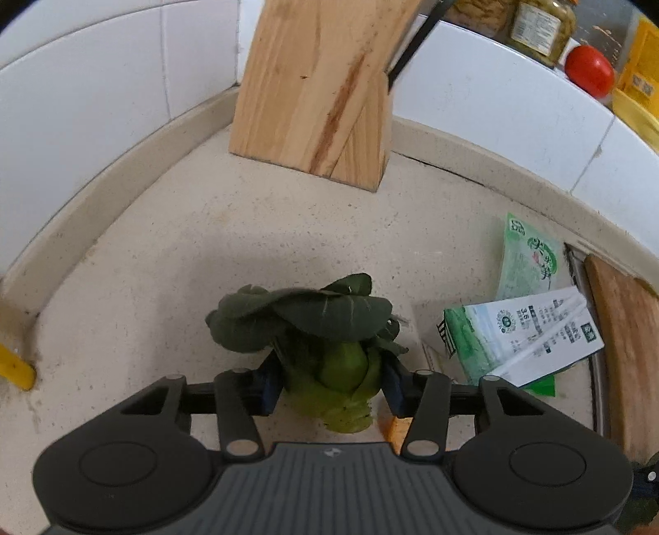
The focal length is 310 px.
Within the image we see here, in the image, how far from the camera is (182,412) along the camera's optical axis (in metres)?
0.075

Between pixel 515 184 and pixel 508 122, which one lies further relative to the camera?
pixel 515 184

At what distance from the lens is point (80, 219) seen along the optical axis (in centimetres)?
18.1

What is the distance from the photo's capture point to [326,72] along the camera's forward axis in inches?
7.92

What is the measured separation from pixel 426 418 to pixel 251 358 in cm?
12.1

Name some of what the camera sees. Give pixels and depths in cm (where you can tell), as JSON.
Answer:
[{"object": "tomato", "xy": [589, 70]}, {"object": "wooden knife block", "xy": [317, 87], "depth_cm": 21.3}]

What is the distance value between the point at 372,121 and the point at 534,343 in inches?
8.13

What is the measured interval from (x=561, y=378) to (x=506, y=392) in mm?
168

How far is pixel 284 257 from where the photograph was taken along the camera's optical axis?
21.9cm

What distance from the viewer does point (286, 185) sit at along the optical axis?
270 millimetres

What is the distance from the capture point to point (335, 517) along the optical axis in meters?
0.042

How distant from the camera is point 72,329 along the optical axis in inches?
6.14

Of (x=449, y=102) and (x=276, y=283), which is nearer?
(x=276, y=283)

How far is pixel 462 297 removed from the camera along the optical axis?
0.715ft

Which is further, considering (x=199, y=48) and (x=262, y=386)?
(x=199, y=48)

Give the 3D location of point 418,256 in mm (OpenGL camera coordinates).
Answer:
(70, 22, -237)

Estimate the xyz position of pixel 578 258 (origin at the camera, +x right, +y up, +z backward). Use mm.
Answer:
(283, 29, -266)

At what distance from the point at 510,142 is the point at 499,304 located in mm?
241
